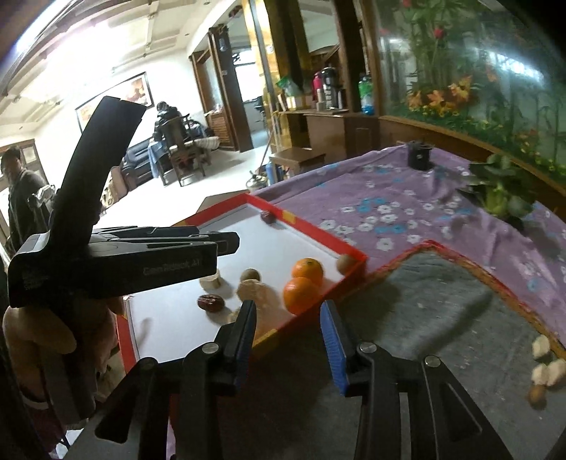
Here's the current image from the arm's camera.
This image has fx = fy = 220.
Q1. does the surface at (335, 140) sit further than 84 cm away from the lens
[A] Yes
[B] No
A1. A

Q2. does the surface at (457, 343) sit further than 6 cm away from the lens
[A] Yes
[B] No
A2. A

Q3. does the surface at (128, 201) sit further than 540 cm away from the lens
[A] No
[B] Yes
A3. A

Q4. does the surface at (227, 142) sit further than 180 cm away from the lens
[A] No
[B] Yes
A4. B

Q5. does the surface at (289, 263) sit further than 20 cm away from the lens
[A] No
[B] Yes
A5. B

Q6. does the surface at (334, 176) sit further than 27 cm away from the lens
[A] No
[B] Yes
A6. B

